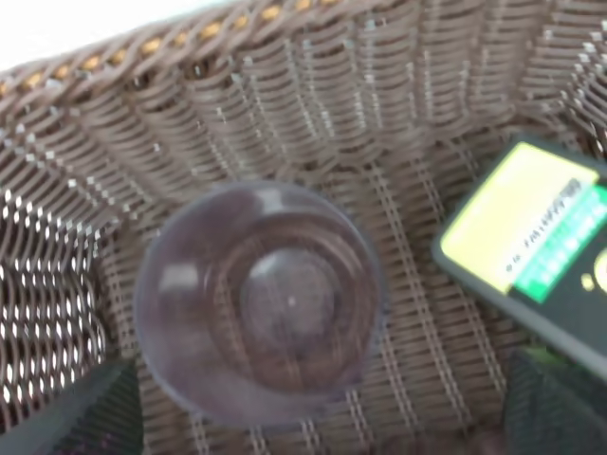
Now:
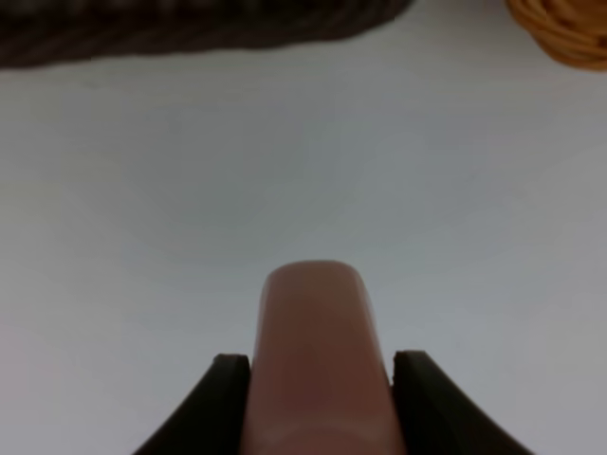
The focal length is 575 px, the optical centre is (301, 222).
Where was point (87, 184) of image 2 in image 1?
out of view
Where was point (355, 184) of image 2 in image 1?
out of view
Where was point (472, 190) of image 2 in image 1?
out of view
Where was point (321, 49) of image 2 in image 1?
out of view
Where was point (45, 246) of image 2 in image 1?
out of view
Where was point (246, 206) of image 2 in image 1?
out of view
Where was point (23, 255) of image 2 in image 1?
out of view
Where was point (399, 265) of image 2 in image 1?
out of view
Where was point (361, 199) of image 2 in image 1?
out of view
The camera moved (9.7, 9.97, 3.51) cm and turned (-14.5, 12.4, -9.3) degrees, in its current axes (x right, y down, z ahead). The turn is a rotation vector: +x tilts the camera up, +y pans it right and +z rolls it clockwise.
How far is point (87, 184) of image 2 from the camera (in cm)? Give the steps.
Same point in image 1: out of view, so can't triangulate
Depth by eye ≈ 22.3 cm
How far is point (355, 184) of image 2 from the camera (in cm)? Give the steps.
Same point in image 1: out of view, so can't triangulate
Depth by eye ≈ 23.5 cm
